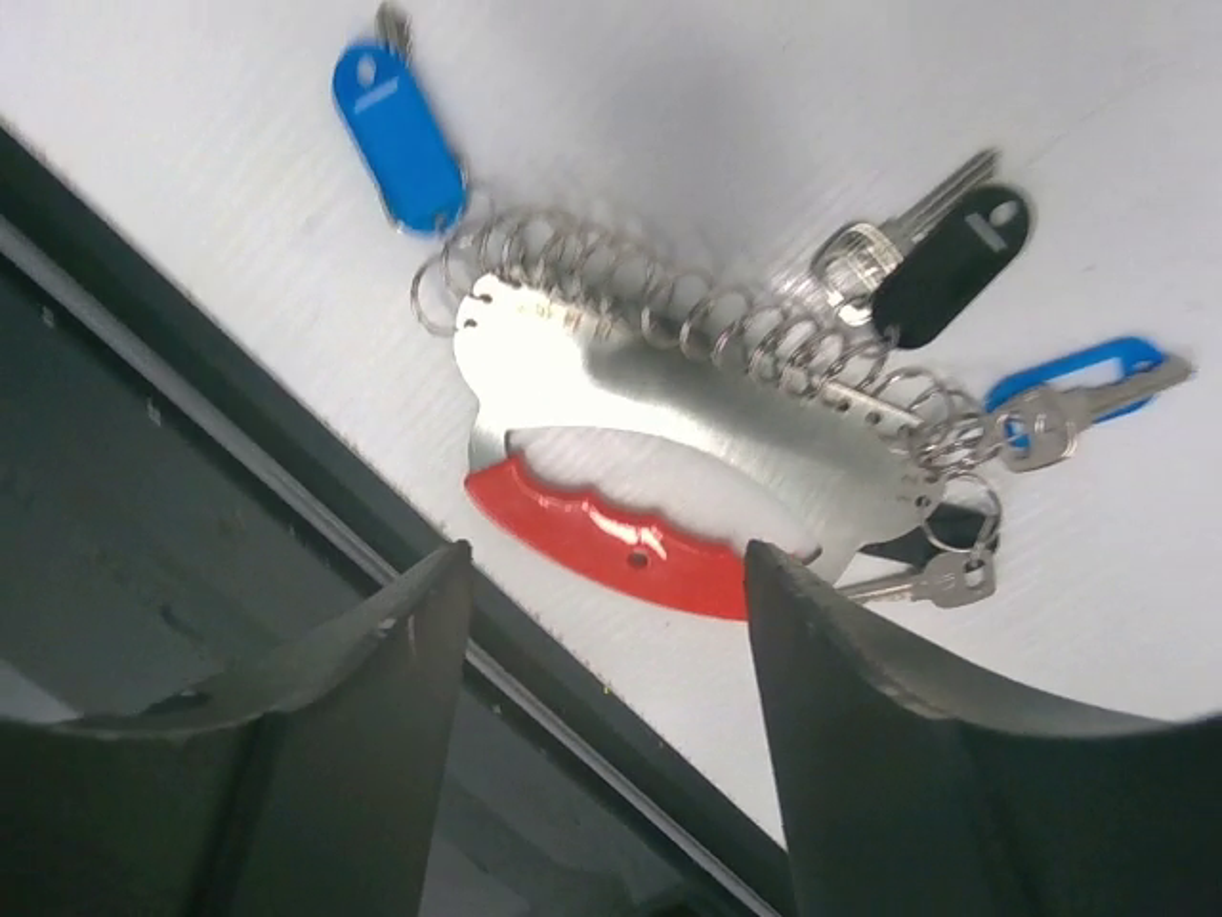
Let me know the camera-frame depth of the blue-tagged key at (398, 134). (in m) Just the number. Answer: 0.191
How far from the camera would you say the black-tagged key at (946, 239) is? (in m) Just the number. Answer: 0.191
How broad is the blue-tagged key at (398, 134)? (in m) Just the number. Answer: 0.022
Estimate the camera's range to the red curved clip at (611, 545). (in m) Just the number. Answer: 0.235
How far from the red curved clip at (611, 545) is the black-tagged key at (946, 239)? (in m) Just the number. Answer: 0.128
